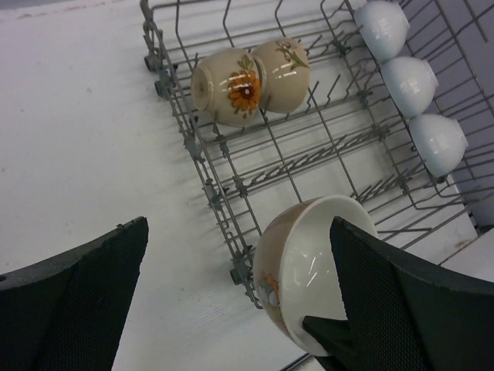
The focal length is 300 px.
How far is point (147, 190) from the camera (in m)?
0.477
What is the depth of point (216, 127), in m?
0.489
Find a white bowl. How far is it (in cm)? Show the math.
Position in the image: (440, 141)
Edges: (426, 114), (453, 168)
Size in the image = √((453 - 426)² + (168 - 114)²) = 60 px
Physical size ≈ 10.7 cm
Depth = focal length · physical size / size in the image = 300 · 10.7 / 60 = 53.5 cm
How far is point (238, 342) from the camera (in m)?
0.474
